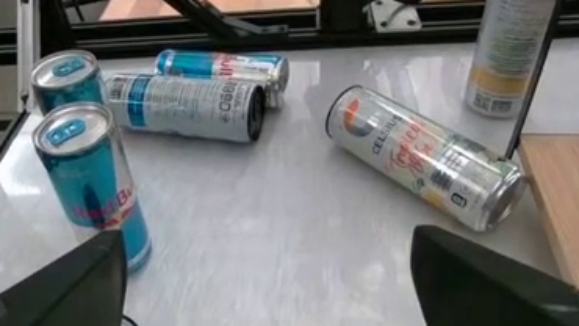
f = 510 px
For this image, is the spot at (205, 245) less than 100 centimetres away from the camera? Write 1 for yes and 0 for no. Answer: 1
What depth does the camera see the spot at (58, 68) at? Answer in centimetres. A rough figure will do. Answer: 36
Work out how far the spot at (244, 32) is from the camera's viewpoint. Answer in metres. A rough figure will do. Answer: 0.62
